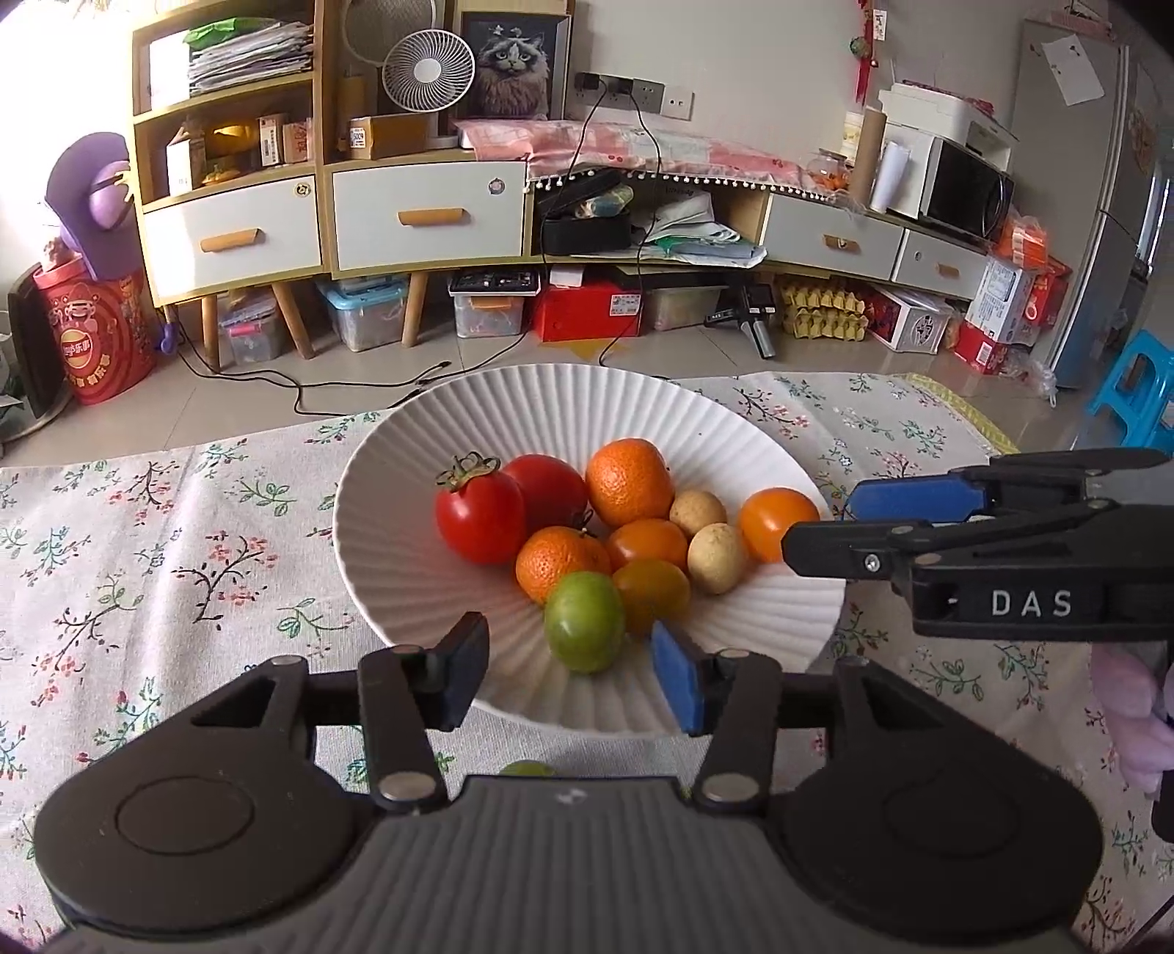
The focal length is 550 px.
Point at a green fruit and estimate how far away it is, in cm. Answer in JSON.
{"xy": [585, 607], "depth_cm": 17.0}
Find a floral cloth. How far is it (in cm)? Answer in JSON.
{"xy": [156, 574], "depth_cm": 20.9}
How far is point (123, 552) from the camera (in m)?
0.215
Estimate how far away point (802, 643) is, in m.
0.176
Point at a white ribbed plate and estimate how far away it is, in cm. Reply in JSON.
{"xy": [409, 588], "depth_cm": 18.5}
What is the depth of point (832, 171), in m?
1.145
